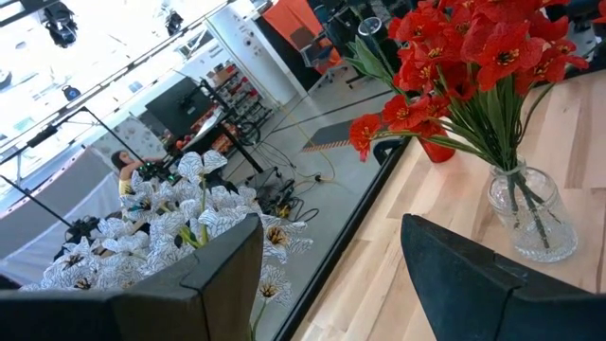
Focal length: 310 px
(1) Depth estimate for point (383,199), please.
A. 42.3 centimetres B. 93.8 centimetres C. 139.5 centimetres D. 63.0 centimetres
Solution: D.
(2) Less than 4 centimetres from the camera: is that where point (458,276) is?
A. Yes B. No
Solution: B.
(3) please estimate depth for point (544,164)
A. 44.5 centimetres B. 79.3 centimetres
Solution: A.
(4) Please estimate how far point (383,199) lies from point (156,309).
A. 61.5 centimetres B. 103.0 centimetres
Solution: A.
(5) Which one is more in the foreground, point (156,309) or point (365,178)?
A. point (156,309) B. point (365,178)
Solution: A.
